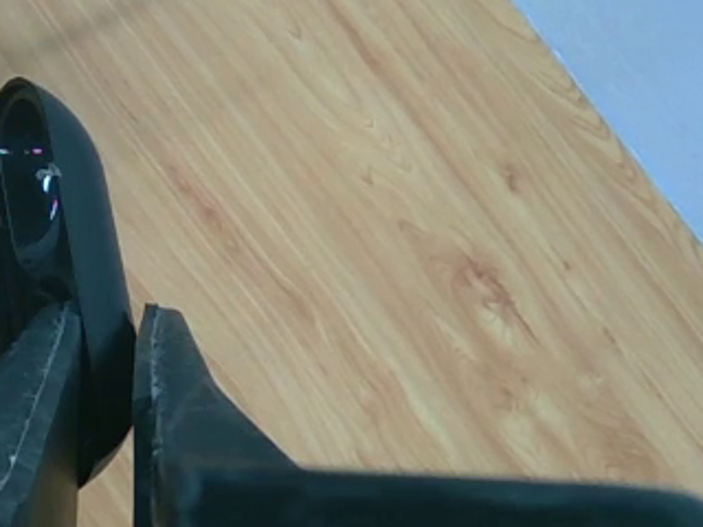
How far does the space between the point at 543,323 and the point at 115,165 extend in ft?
0.82

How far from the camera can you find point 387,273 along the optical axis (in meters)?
0.51

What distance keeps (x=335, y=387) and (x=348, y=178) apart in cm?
11.2

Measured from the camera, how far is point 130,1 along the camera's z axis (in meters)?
0.48

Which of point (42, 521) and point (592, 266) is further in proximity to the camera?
point (592, 266)

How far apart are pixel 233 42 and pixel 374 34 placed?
0.295 ft

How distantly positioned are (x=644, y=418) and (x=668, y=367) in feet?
0.12

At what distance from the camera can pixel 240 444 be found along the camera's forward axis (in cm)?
8.9

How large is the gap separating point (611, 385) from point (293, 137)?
22.1 centimetres

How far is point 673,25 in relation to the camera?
1.835ft

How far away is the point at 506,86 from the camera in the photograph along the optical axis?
0.59 metres

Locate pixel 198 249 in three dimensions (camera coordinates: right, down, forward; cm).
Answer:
(-7.4, -0.7, 45.6)

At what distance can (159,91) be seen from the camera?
1.541ft

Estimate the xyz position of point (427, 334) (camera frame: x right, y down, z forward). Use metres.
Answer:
(0.036, 0.036, 0.509)

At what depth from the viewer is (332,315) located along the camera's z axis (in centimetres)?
48.4

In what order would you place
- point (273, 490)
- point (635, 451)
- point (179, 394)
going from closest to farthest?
point (273, 490) < point (179, 394) < point (635, 451)

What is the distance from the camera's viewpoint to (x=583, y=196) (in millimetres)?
591

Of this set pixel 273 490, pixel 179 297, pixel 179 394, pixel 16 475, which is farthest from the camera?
pixel 179 297

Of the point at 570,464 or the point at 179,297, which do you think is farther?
the point at 570,464

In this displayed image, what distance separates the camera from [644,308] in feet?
1.93

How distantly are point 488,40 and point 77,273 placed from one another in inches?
19.36

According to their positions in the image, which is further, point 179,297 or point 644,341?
point 644,341

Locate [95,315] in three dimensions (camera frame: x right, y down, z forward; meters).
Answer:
(-0.037, 0.008, 0.133)
